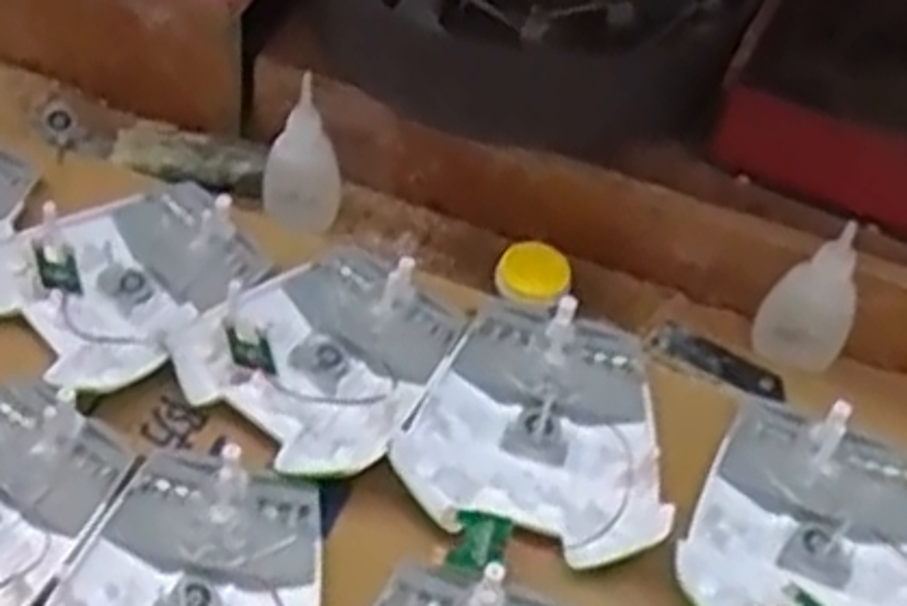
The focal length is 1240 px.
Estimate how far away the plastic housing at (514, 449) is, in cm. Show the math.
Edge pixels: (387, 453), (660, 453)
Physical size: about 10.7 cm
Size in the image = 660 - 387 = 273 px
Distance = focal length * physical size / size in the image = 1240 * 10.7 / 273 = 48.6 cm
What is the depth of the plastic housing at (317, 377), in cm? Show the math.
Edge pixels: (412, 257), (270, 438)
Physical size: about 9.5 cm
Size in the image = sqrt((412 - 270)^2 + (438 - 257)^2) = 230 px
Distance = focal length * physical size / size in the image = 1240 * 9.5 / 230 = 51.2 cm
